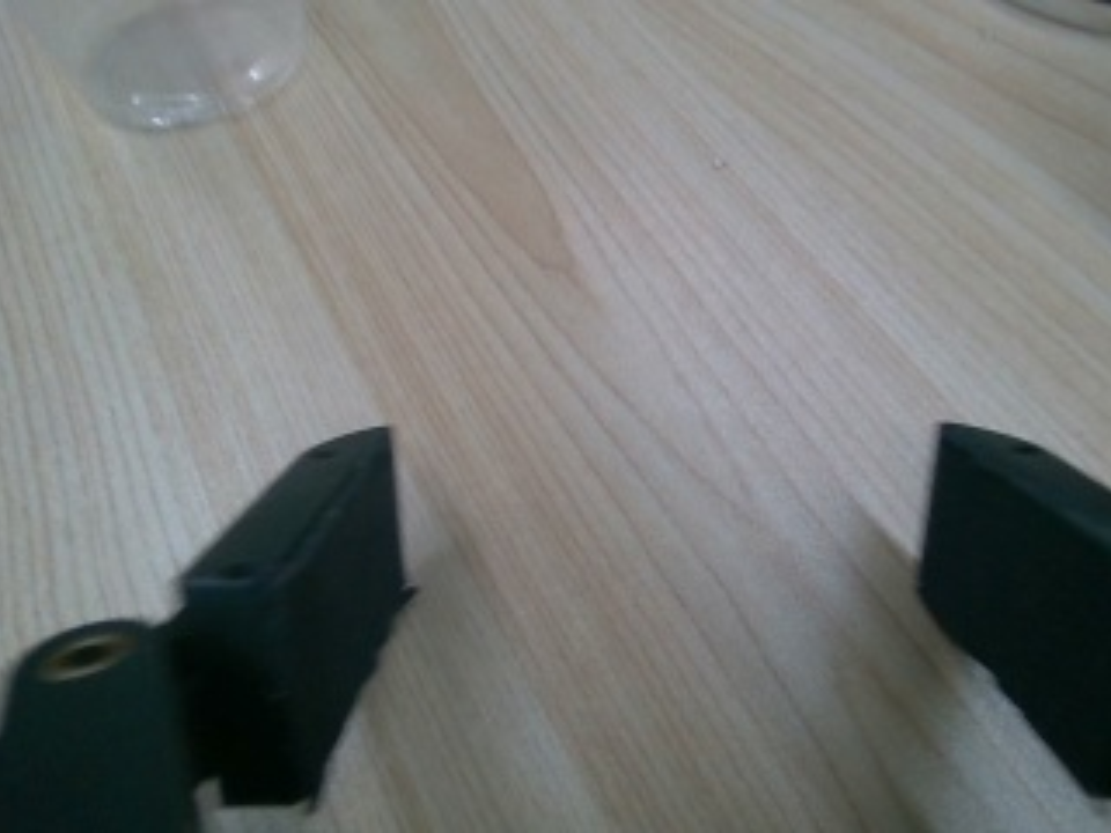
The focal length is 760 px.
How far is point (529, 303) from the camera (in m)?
0.129
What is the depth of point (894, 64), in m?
0.161
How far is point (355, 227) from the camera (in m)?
0.139
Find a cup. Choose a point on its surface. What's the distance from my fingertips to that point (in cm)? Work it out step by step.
Where the fingertips would meet: at (655, 474), depth ≈ 11.2 cm
Cup: at (171, 60), depth ≈ 16.2 cm
Ahead = object depth − fingertip depth = 16.2 − 11.2 = 5.0 cm
Right of the fingertips ≈ -10.1 cm
Down from the fingertips ≈ -8.6 cm
Total distance = √(ahead² + right² + down²) = √(5.0² + (-10.1)² + (-8.6)²) = 14.2 cm
